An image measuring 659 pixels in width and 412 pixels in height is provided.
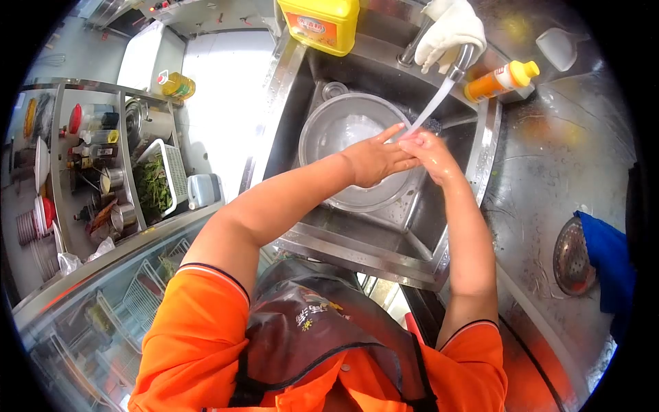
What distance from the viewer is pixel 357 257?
0.48m

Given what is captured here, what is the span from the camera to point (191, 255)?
21.1 centimetres

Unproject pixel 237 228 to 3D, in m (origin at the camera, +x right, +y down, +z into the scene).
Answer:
(-0.100, 0.015, 0.240)

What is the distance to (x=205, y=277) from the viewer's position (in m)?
0.18

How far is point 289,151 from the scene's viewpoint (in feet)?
2.00

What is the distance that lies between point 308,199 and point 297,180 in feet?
0.11

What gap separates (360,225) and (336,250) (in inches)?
9.65

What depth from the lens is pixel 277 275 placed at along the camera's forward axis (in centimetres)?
67.6

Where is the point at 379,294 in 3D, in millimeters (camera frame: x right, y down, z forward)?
(390, 526, 1301)

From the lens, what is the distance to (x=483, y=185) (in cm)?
40.7

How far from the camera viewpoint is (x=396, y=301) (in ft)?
4.40

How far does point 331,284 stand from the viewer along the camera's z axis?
0.40 m

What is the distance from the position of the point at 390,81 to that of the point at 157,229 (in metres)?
0.97

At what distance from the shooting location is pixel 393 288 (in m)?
1.30

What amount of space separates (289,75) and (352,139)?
30.5cm

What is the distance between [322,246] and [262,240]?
8.82 inches

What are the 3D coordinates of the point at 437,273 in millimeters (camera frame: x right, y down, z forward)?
(306, 151, 475)
